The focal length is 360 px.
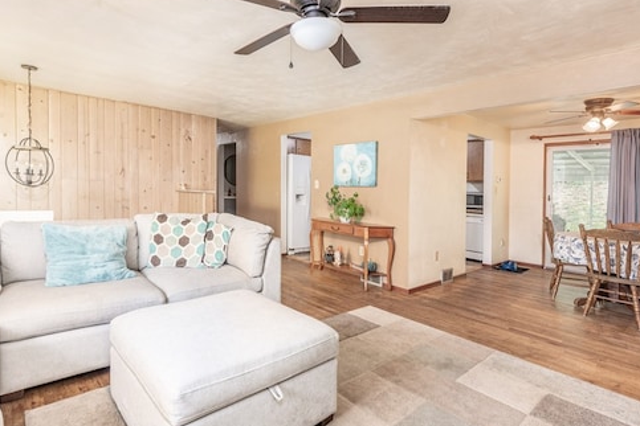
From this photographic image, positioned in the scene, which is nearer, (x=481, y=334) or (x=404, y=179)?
(x=481, y=334)

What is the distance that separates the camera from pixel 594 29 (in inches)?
99.1

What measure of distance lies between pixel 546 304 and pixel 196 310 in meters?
3.64

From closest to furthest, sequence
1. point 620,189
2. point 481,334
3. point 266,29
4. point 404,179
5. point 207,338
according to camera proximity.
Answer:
point 207,338 < point 266,29 < point 481,334 < point 404,179 < point 620,189

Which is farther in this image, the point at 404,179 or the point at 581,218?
the point at 581,218

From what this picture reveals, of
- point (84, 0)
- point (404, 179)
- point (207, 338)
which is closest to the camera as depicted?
point (207, 338)

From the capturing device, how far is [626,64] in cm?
286

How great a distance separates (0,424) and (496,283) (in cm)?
492

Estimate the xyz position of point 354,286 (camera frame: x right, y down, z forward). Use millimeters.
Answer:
(384, 875, 4353)

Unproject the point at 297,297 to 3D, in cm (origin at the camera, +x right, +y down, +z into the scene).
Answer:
(-26, 90, 387)

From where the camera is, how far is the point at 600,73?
2.96m

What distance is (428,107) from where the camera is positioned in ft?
13.0

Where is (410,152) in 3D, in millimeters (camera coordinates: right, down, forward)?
(986, -681, 4155)

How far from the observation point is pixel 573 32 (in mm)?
2555

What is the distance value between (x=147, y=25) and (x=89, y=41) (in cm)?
65

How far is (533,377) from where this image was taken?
92.9 inches

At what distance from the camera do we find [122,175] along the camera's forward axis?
453 cm

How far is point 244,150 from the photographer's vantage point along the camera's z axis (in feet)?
21.7

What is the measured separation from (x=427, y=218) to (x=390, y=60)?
2.06 m

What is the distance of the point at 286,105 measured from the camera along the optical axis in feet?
15.3

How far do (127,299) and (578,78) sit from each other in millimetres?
3712

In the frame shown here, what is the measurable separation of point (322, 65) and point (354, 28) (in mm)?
784

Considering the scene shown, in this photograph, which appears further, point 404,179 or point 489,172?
point 489,172
